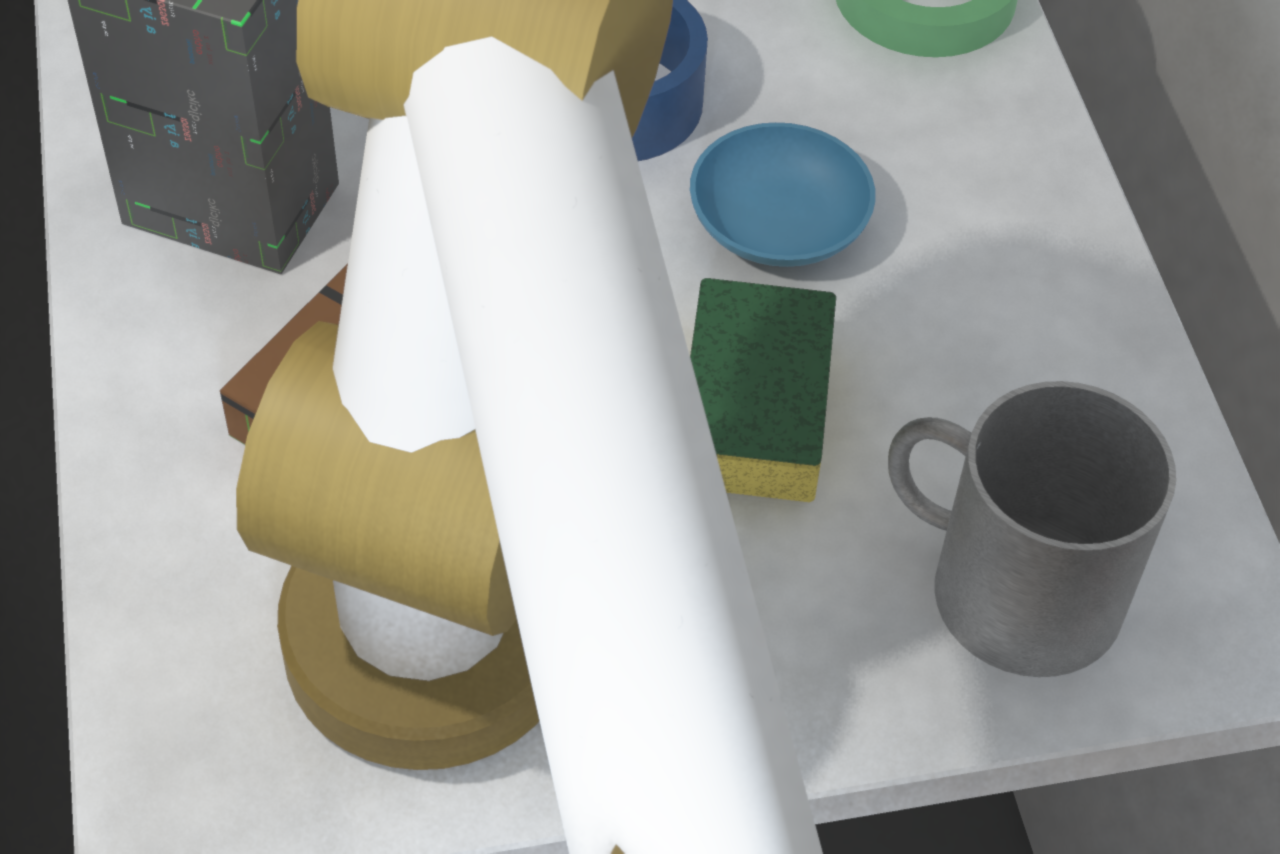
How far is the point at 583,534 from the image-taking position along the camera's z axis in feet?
2.231

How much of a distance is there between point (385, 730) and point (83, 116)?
44.1 cm

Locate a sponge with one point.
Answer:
[764, 383]

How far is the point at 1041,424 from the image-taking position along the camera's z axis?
38.65 inches

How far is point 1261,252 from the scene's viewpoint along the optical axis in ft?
4.137

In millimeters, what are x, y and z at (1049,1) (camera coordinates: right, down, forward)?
(292, -304, 1548)

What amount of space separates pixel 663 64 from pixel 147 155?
30.2 cm

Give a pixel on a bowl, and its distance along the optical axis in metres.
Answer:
(782, 193), 1.162 metres

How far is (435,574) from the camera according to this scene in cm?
84.3

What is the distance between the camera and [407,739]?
3.050 feet

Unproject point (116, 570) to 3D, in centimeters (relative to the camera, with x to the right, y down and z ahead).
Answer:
(-24.5, 6.7, 101.3)

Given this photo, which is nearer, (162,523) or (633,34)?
(633,34)

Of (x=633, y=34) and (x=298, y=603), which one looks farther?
(x=298, y=603)

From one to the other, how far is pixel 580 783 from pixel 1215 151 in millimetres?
788

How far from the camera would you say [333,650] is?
95.0 centimetres

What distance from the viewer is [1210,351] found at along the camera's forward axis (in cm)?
135.3

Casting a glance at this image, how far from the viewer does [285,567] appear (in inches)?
40.02

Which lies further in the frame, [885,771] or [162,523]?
[162,523]

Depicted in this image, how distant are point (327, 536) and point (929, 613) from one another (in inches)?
12.08
